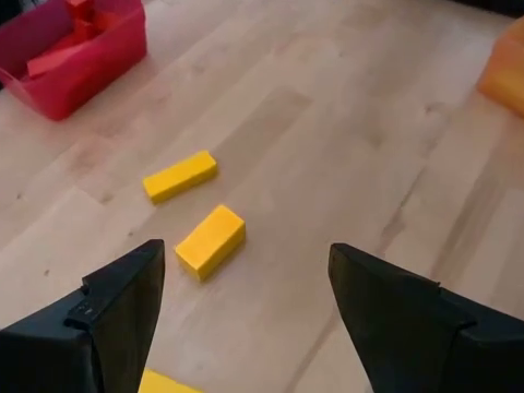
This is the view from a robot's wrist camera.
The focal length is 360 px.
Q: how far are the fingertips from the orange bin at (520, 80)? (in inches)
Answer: The orange bin at (520, 80) is 16.5 in away.
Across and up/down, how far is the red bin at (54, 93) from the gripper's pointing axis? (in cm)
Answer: Move the gripper 19.3 cm left and 3.3 cm up.
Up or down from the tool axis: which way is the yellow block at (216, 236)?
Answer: You'd move down.
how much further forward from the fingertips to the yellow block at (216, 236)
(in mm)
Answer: Approximately 177 mm.
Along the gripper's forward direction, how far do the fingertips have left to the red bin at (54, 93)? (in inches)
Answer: About 12.6 in, forward only.
